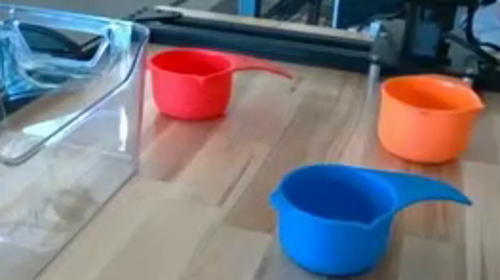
Say the orange cup at (x=428, y=134) is blown rightward. Does it drift toward the middle or the edge of the image?
a: the middle b: the edge
b
If a sideways scanning beam hits the orange cup at (x=428, y=134) after the blue cup at (x=335, y=200), is it travelling toward the left or right?
a: right b: left
a
Which side should I shove the blue cup at (x=335, y=200) from, left or right, so it slides out of the frame across the closer side edge?
a: right b: left
b
Starting a slow upward pan at the bottom of the picture, which would a viewer see before the other: the orange cup at (x=428, y=134) or the blue cup at (x=335, y=200)?
a: the orange cup b: the blue cup
b
